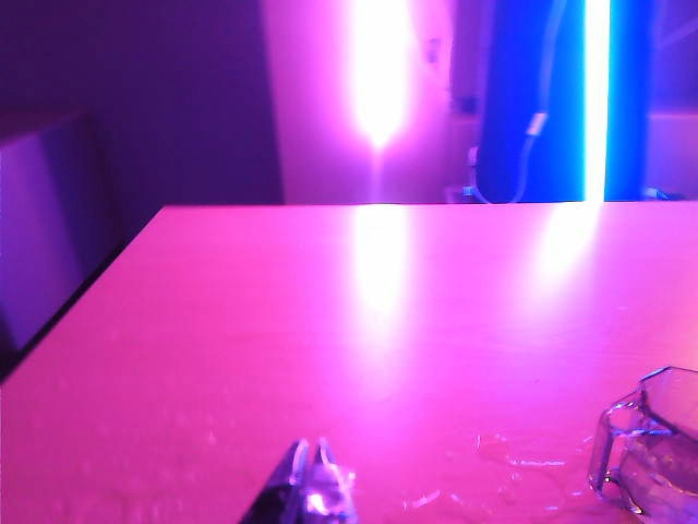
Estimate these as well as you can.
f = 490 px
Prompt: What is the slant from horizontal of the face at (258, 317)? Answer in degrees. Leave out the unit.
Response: 0

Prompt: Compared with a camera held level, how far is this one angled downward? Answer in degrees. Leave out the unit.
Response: 28

